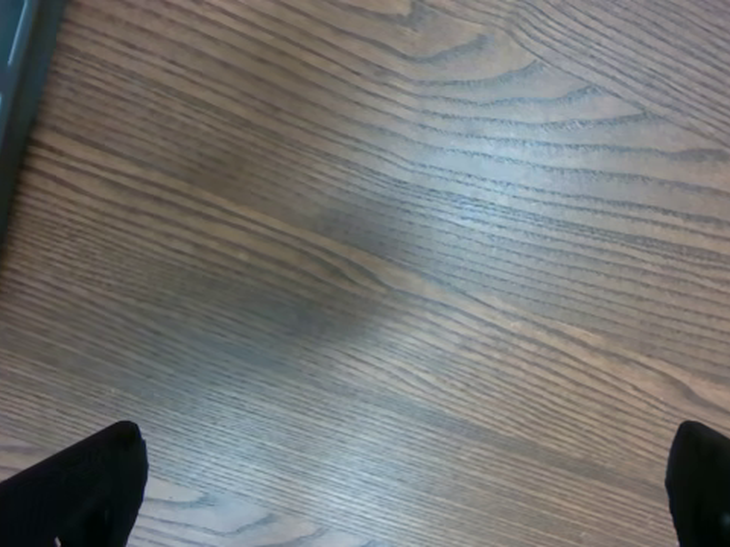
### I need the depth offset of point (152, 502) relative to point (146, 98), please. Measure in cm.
4.2 centimeters

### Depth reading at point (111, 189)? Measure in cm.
25.2 centimeters

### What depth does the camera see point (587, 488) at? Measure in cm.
29.1 centimeters

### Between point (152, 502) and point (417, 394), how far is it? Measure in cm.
16.2 centimeters

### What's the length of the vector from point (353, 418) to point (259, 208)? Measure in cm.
12.6 centimeters

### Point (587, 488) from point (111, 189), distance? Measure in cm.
31.6 centimeters

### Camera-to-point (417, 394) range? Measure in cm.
27.6 centimeters

